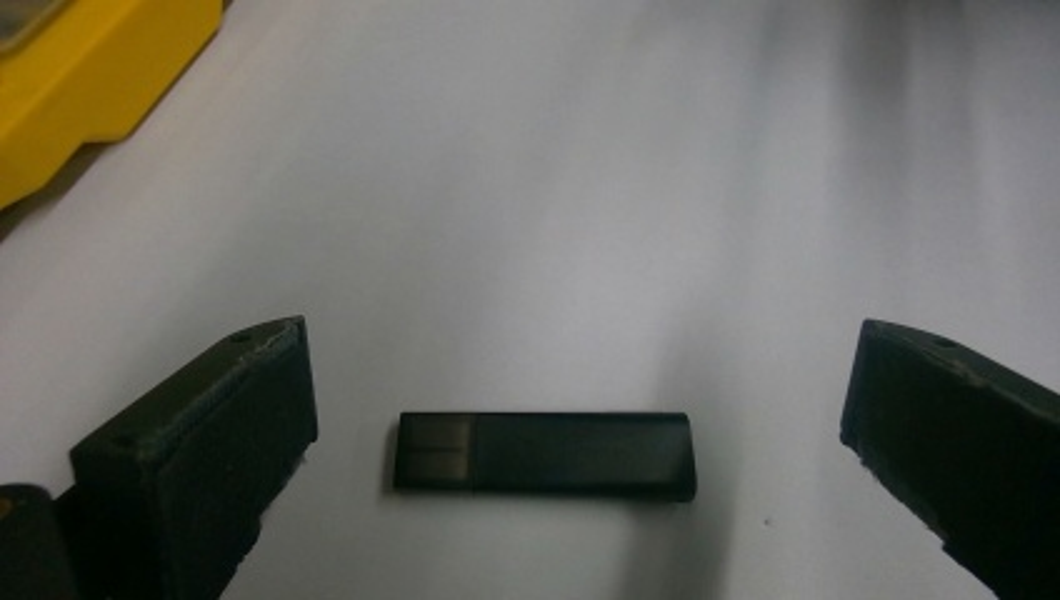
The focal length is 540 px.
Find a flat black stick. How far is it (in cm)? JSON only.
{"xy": [543, 456], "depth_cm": 11.0}
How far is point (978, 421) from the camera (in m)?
0.066
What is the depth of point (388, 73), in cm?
16.7
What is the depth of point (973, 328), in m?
0.139
